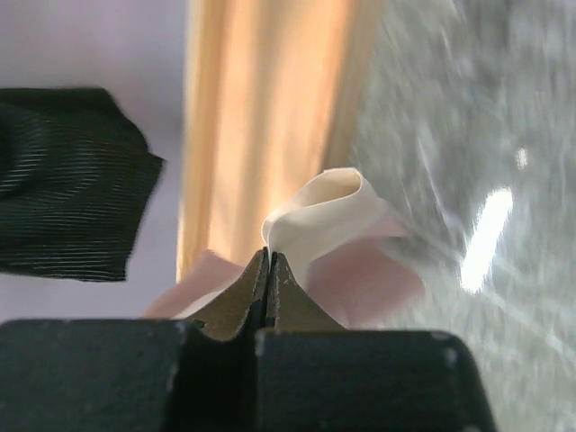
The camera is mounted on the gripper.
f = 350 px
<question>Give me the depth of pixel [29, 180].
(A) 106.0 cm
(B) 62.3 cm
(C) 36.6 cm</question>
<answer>(C)</answer>
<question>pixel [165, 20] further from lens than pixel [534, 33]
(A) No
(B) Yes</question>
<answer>(B)</answer>
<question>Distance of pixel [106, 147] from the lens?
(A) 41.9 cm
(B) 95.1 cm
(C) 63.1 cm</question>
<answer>(A)</answer>
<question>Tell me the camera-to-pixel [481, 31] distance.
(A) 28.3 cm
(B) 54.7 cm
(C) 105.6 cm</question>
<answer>(A)</answer>
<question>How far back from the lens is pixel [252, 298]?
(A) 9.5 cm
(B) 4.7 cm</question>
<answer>(A)</answer>
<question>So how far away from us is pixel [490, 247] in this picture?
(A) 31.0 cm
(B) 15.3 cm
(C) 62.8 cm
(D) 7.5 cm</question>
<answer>(A)</answer>
